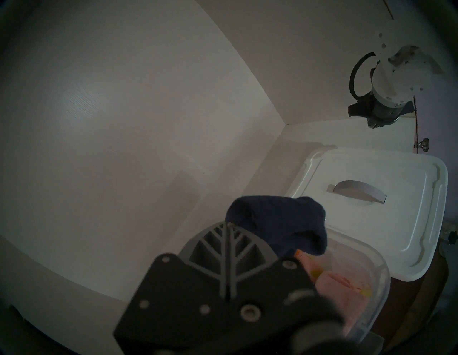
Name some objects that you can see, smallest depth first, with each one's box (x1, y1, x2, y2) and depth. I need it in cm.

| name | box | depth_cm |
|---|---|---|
| pink cloth | [315, 271, 369, 335] | 23.5 |
| clear plastic bin | [312, 227, 391, 342] | 32.6 |

